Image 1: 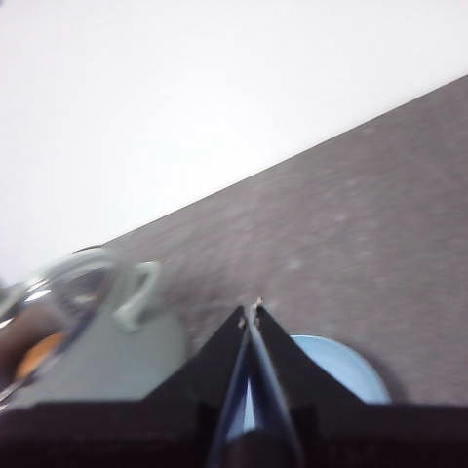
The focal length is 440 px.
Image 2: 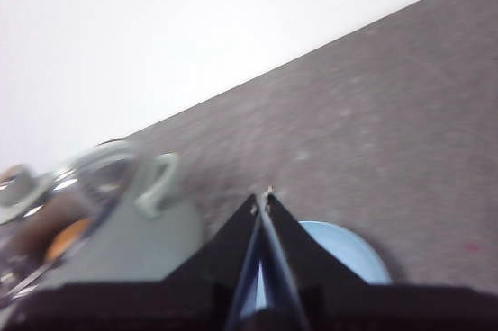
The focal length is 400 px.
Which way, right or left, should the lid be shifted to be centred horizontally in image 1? Right.
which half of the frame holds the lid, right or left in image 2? Left.
